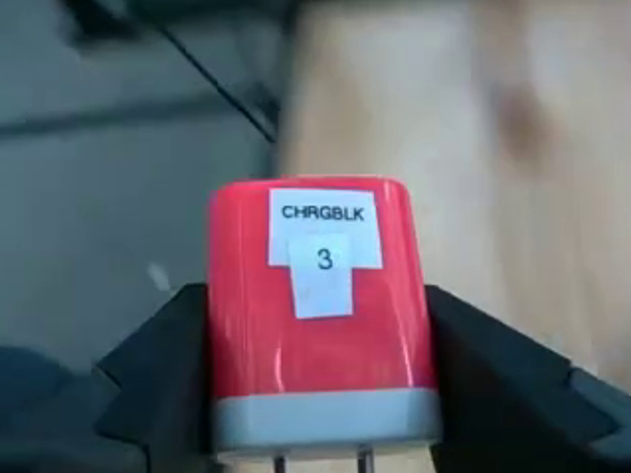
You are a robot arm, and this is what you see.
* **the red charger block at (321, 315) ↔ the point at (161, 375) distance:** 2.6 cm
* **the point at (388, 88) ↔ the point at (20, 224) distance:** 160.0 cm
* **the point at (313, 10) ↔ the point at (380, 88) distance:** 15.3 cm
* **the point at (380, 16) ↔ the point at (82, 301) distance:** 124.2 cm
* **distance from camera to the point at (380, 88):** 55.1 cm
